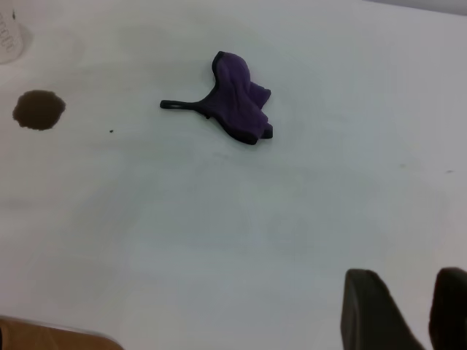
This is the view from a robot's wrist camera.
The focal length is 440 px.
Input: Which way, right or left, should you tell someone standing in front of the camera and facing it to turn so the stain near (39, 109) is straight ahead?
Output: Right
Input: If the photo is cropped starting at the lower edge, would the stain be removed before the cup?
Output: Yes
